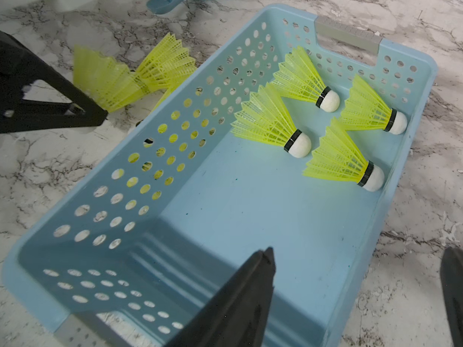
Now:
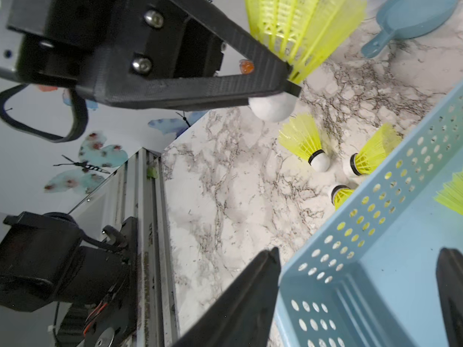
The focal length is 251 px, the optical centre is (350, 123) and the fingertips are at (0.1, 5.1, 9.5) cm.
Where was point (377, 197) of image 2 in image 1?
[166, 140]
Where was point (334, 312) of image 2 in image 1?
[133, 277]
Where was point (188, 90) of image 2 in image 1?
out of view
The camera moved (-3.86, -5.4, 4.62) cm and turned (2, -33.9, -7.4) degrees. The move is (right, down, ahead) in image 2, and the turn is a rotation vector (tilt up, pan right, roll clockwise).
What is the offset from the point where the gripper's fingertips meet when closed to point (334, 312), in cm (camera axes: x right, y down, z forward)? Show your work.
Match in image 1: (133, 277)
Lens distortion: small
Corrected for the turn = (133, 277) rotated by (-2, 33.9, 7.4) degrees = (305, 234)
Parallax in y = 234 - 312 = -78 px
Pixels from centre = 234 - 123 = 111 px
Depth = (focal length * move down - pixels from centre * move ahead) / parallax = (251 * (-5.4) - 111 * 4.62) / (-78) = (-1355.4 - 512.82) / (-78) = -1868.22 / (-78) = 24.0 cm
Right of the camera ≈ -1.6 cm
Down from the camera ≈ 16.9 cm
From the fingertips = (right, down, depth) - fingertips = (-1.6, 16.9, 24.0) - (0.1, 5.1, 9.5) = (-1.7, 11.8, 14.5) cm
Would closing now pinch that exact spot? no
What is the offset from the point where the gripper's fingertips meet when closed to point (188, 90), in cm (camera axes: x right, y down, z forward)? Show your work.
Match in image 1: out of view, so can't triangulate
Depth by eye ≈ 10.7 cm
Right of the camera = (x - centre x) * depth / focal length = (188 - 350) * 10.7 / 251 = -6.9 cm
Down from the camera = (y - centre y) * depth / focal length = (90 - 123) * 10.7 / 251 = -1.4 cm
From the fingertips = (right, down, depth) - fingertips = (-6.9, -1.4, 10.7) - (0.1, 5.1, 9.5) = (-7.0, -6.5, 1.2) cm
Would closing now pinch that exact spot? no
